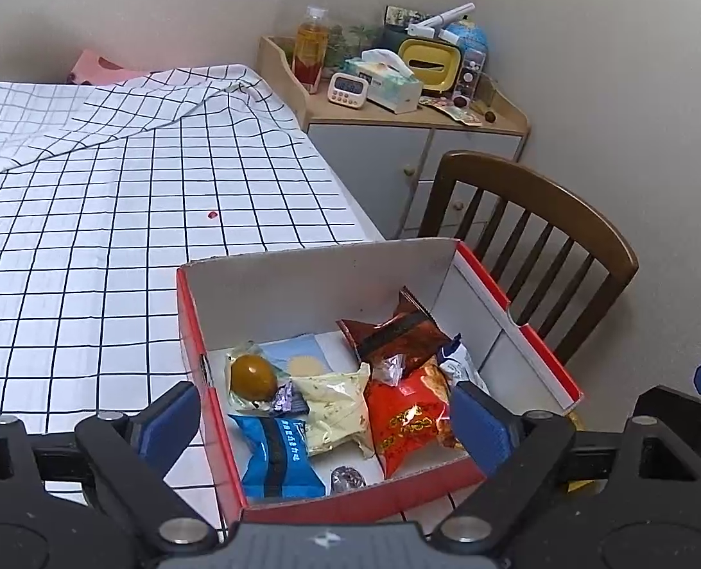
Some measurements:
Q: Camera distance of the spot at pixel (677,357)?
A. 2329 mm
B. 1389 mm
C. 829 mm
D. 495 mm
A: C.
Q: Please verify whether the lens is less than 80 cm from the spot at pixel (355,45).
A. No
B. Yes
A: A.
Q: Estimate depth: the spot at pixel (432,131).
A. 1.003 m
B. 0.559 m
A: A.
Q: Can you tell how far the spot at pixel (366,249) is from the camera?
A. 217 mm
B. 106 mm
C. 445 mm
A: C.
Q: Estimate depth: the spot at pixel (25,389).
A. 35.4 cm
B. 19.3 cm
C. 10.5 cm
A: A.
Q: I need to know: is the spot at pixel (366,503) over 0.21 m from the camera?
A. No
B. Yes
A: B.
